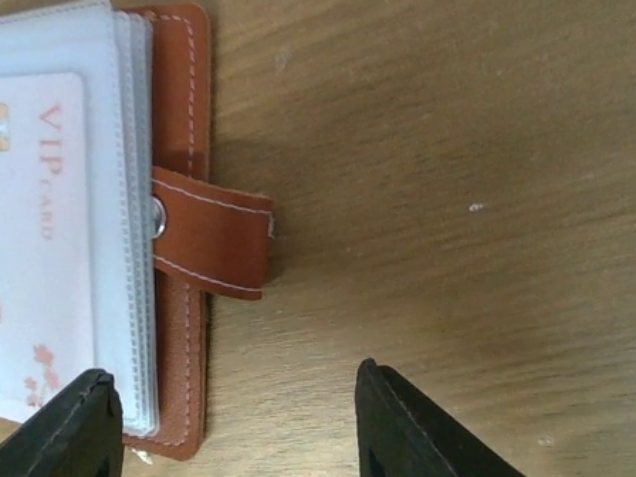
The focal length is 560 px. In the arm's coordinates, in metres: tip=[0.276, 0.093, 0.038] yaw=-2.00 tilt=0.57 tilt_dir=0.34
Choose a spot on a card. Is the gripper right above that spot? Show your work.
Card: at (2, 138)
Going straight down, the gripper lands at: (291, 351)
Offset right in the image ≈ -0.066 m
Offset up in the image ≈ 0.048 m
Image right, in the arm's axes = (cos(yaw), sin(yaw)) = (cos(-2.00), sin(-2.00)) = (-0.416, -0.909)
Image up, in the arm's axes = (-sin(yaw), cos(yaw)) = (0.909, -0.416)
Move = offset right · image right + offset up · image up = -0.066 · (-0.416, -0.909) + 0.048 · (0.909, -0.416) = (0.071, 0.040) m
Target = tip + move = (0.276, 0.093) + (0.071, 0.040) = (0.347, 0.133) m
Length of the move = √(0.071² + 0.040²) = 0.081 m
Lined up (within 0.02 m)? 0.081 ≥ 0.02, so no
